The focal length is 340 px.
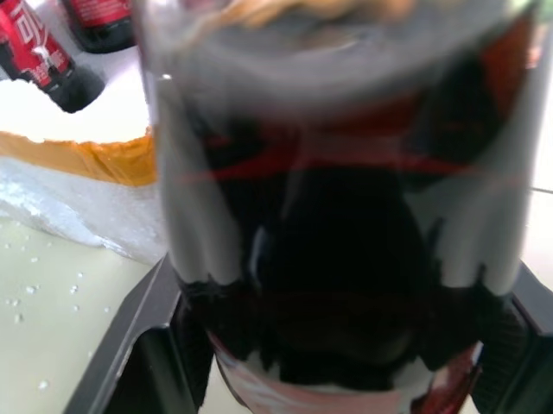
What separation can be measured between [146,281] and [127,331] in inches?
0.46

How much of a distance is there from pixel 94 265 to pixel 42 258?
1.44 inches

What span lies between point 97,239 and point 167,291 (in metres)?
0.139

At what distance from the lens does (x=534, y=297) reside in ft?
0.204

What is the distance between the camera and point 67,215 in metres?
0.163

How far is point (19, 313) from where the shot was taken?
17.9cm

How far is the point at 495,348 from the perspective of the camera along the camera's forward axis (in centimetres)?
6.2

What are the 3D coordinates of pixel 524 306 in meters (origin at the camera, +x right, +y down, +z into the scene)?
(0.045, 0.018, 0.060)

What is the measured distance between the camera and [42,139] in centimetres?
9.5

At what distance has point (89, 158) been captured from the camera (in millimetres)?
93

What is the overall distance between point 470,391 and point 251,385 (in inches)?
1.69

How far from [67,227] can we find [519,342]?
0.192 metres

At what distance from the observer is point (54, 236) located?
20.7 centimetres

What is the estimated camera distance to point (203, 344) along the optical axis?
68mm

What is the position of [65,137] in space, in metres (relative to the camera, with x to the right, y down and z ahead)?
(-0.056, -0.019, 0.092)

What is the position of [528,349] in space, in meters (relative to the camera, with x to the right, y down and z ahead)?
(0.044, 0.024, 0.057)

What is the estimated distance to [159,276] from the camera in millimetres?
69

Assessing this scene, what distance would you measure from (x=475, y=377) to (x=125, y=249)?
159mm
